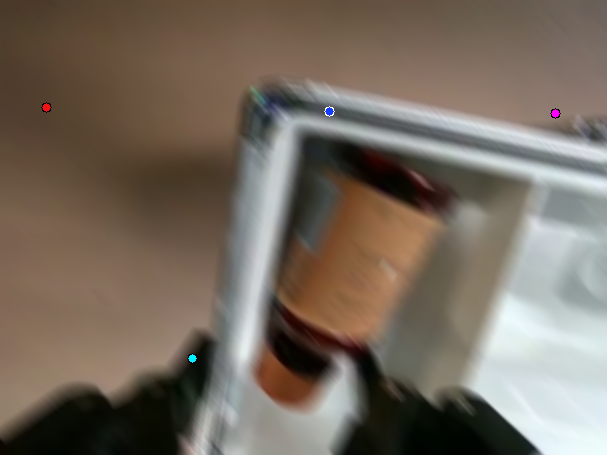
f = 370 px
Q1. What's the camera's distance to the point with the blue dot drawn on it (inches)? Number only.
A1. 4.5

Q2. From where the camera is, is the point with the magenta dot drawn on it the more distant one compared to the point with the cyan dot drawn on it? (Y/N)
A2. Y

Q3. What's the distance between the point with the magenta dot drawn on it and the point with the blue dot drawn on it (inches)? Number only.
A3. 6.8

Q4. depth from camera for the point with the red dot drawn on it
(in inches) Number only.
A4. 9.5

